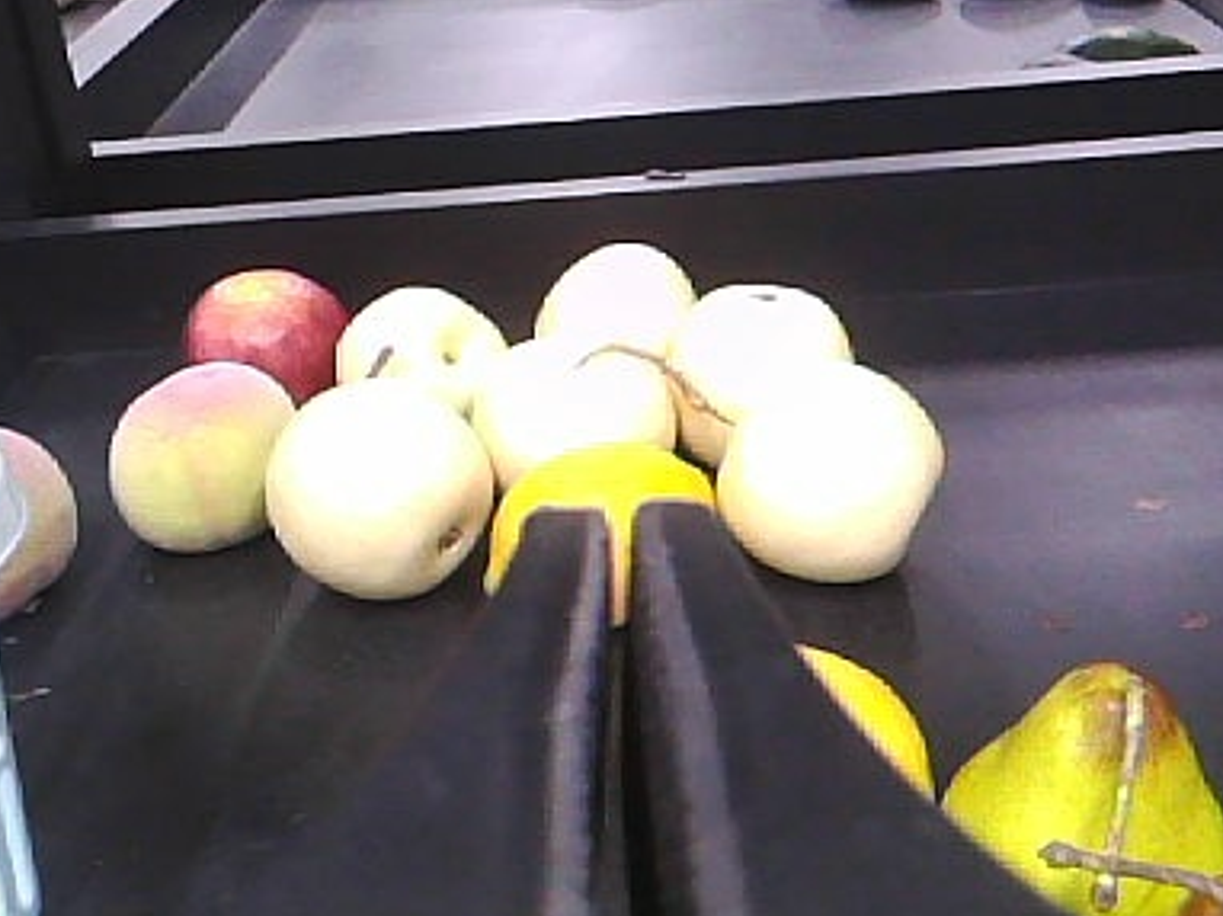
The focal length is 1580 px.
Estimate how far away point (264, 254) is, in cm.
82.6
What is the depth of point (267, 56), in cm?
133.9
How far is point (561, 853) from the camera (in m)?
0.07
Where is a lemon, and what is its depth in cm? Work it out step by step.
Position in the image: (875, 690)
Edge pixels: (818, 647), (930, 766)
Size in pixels = √((930 − 818)² + (766 − 647)²) = 163 px
Actual size ≈ 4.6 cm
Distance from the camera = focal length × actual size ÷ size in pixels = 1580 × 4.6 ÷ 163 = 44.6 cm
